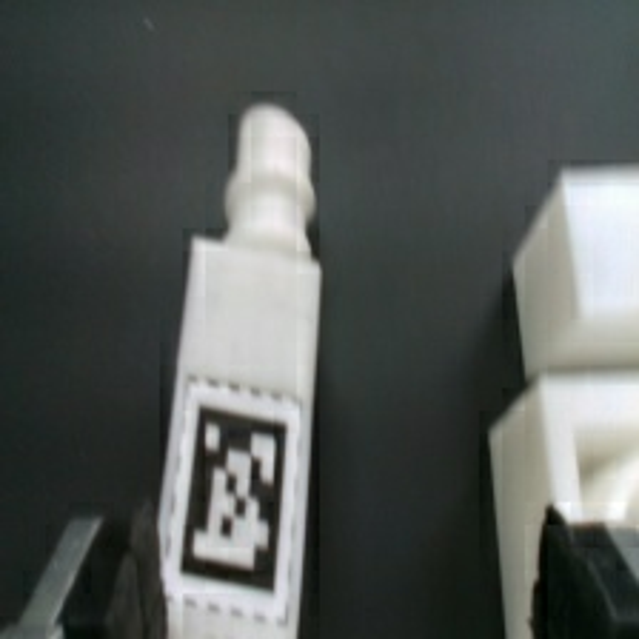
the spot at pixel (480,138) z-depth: 15 centimeters.
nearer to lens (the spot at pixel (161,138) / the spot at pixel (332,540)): The spot at pixel (332,540).
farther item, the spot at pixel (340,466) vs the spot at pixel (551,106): The spot at pixel (551,106).
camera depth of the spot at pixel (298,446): 10 centimeters.
